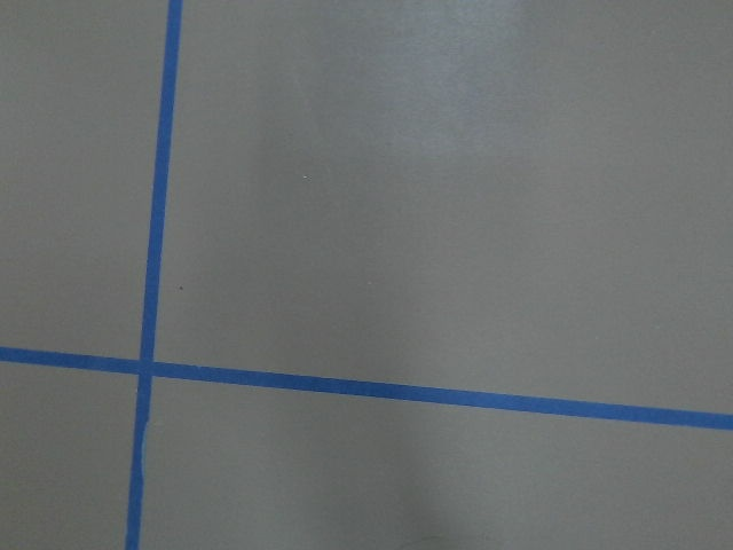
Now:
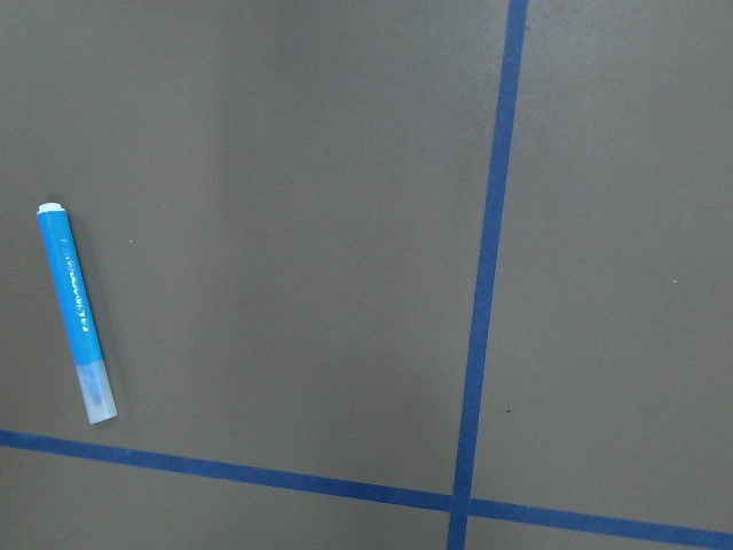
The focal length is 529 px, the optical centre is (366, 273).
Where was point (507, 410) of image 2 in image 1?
[181, 288]
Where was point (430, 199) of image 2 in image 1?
[118, 118]
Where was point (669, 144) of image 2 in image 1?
[300, 69]
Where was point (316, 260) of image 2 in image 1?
[29, 171]
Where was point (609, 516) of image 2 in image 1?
[262, 371]
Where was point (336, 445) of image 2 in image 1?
[46, 323]
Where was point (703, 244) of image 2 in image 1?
[328, 148]
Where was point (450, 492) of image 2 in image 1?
[137, 357]
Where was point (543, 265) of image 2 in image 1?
[206, 169]
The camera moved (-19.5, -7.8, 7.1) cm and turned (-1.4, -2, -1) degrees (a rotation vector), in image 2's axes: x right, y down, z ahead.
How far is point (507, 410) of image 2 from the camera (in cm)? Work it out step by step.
Same point in image 1: (181, 288)
Lens distortion: small
Corrected for the turn = (181, 288) rotated by (1.4, 2, 1) degrees = (201, 272)
Shift in x = 201 - 507 = -306 px
Pixels from centre = 201 - 366 = -165 px
Depth = (focal length * move right - pixels from centre * move ahead) / shift = (529 * (-19.5) - (-165) * 7.1) / (-306) = (-10315.5 - (-1171.5)) / (-306) = -9144 / (-306) = 29.9 cm
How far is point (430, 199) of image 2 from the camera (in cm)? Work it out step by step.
Same point in image 1: (118, 118)
Lens distortion: small
Corrected for the turn = (118, 118) rotated by (1.4, 2, 1) degrees = (141, 102)
Shift in x = 141 - 430 = -289 px
Pixels from centre = 141 - 366 = -225 px
Depth = (focal length * move right - pixels from centre * move ahead) / shift = (529 * (-19.5) - (-225) * 7.1) / (-289) = (-10315.5 - (-1597.5)) / (-289) = -8718 / (-289) = 30.2 cm
